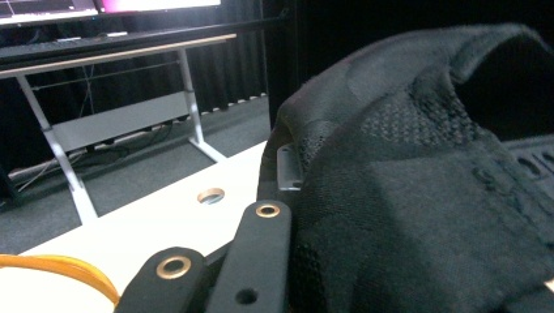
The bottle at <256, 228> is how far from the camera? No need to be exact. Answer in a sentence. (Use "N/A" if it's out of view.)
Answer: N/A
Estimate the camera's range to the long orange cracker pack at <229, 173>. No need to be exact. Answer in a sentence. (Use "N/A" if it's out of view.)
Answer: N/A
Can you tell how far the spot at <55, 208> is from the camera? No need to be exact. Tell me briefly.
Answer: Roughly 144 centimeters from the viewpoint.
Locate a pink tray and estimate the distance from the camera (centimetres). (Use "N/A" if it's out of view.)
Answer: N/A
